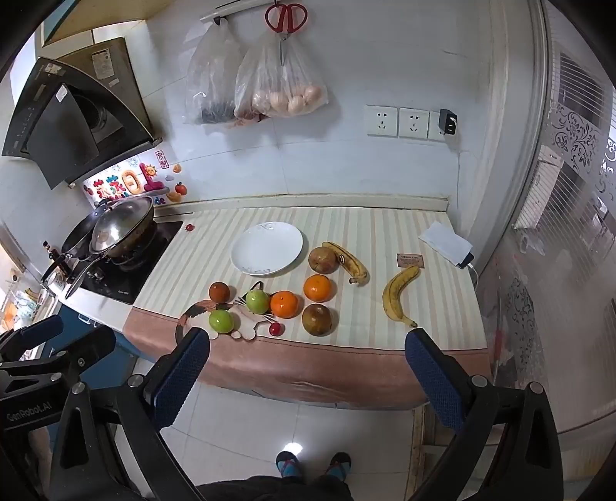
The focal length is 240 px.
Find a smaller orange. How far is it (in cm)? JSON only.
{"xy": [317, 286], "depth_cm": 52.3}
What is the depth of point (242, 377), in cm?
48.0
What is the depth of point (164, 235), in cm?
82.2
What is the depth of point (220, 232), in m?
0.779
